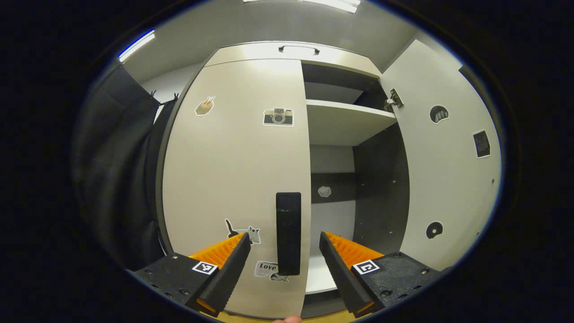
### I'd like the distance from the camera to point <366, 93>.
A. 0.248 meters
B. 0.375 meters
B

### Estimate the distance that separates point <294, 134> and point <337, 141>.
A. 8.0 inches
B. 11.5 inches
B

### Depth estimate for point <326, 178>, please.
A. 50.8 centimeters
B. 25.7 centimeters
A

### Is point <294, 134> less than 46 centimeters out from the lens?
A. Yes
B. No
A

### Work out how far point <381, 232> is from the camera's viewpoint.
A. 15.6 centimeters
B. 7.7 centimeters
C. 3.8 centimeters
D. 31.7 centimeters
D

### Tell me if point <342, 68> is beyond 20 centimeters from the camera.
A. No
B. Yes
B

